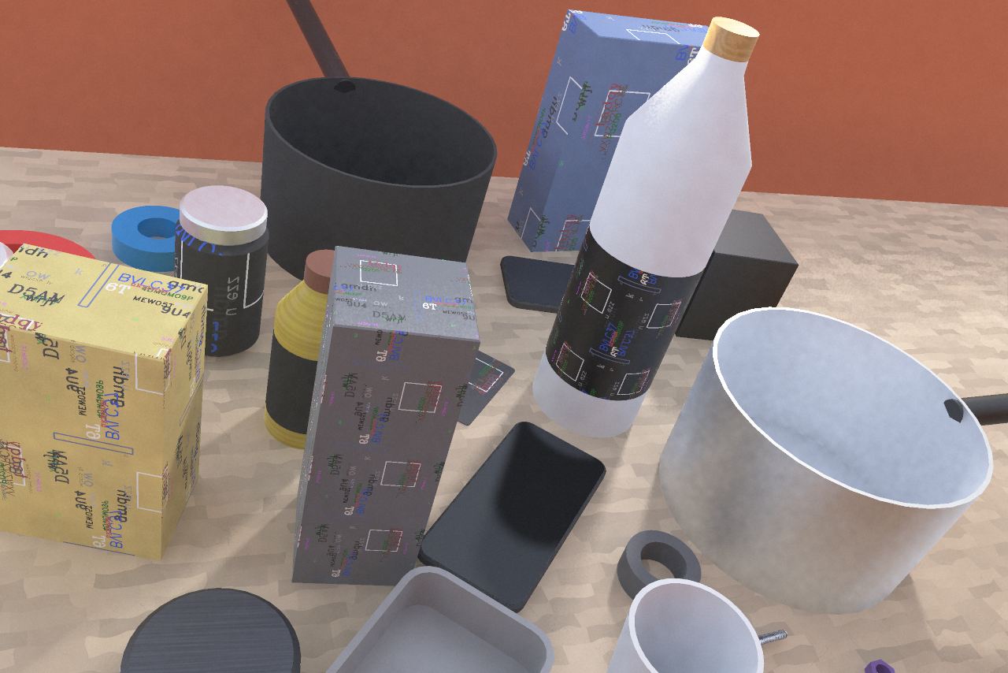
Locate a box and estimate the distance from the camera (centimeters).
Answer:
(381, 414), 43.4 centimeters

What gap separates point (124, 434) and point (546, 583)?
0.271 metres

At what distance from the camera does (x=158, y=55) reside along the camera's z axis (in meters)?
0.928

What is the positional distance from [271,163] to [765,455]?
449mm

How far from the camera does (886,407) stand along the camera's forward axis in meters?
0.686

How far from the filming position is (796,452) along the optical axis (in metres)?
0.718

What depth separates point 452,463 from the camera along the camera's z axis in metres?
0.618

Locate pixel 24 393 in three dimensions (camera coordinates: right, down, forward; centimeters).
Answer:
(-23.6, 2.8, 42.6)

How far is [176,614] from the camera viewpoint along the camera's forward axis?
44.0 centimetres

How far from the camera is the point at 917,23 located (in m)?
1.231

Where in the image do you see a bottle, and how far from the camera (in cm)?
(650, 239), 57.0 cm

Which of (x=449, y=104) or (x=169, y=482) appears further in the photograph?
(x=449, y=104)

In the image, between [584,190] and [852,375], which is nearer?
[852,375]

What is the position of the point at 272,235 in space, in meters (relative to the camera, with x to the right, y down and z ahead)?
(-0.198, -0.087, 0.743)

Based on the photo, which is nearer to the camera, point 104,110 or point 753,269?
point 753,269

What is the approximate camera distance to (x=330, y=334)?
0.408 m

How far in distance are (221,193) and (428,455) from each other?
27.0 centimetres

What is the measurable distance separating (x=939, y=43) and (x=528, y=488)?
3.453ft

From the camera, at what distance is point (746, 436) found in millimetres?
554
